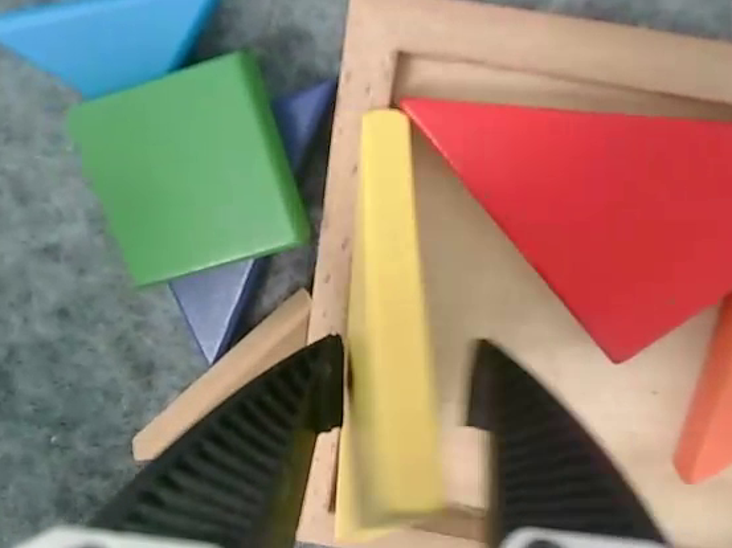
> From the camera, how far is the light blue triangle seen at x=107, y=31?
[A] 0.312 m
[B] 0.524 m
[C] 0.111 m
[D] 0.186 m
C
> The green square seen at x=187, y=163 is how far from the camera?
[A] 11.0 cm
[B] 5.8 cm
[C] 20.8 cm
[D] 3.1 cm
A
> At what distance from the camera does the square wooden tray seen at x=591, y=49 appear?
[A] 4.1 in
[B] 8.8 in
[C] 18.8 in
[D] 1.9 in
A
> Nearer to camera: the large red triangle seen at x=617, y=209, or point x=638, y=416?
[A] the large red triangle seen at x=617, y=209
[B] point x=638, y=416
A
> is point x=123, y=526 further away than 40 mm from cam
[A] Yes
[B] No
A
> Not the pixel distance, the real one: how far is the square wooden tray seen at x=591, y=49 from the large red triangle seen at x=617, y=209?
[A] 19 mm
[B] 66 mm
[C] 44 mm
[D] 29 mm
D
